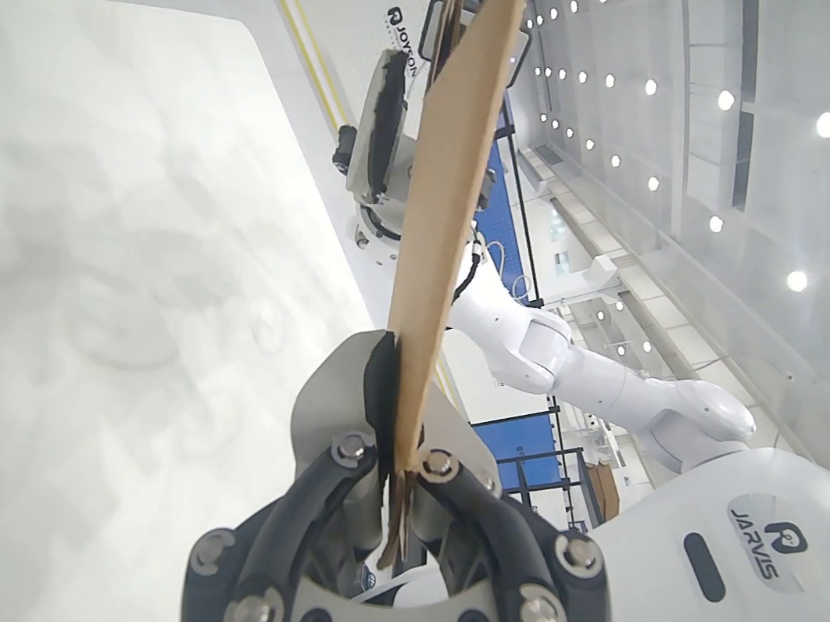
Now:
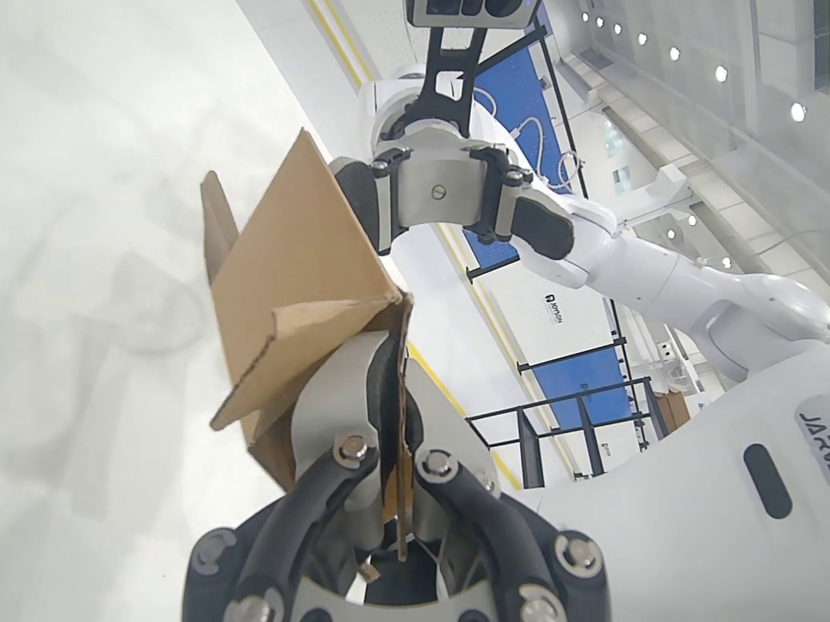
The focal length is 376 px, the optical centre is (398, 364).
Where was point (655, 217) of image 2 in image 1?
[588, 299]
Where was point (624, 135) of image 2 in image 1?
[566, 224]
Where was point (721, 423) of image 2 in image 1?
[663, 511]
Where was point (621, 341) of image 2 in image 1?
[556, 409]
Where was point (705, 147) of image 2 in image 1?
[634, 244]
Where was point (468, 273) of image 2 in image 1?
hidden
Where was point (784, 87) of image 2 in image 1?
[705, 201]
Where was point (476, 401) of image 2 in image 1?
hidden
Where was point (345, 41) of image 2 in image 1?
[332, 101]
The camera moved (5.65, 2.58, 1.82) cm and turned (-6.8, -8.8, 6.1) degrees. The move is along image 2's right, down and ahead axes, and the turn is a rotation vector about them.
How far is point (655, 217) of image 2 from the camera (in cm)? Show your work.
In image 1: (588, 299)
Lens distortion: too large to triangulate
Estimated depth ≈ 498.1 cm
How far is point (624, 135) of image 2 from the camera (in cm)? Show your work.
In image 1: (566, 224)
Lens distortion: too large to triangulate
Estimated depth ≈ 509.7 cm
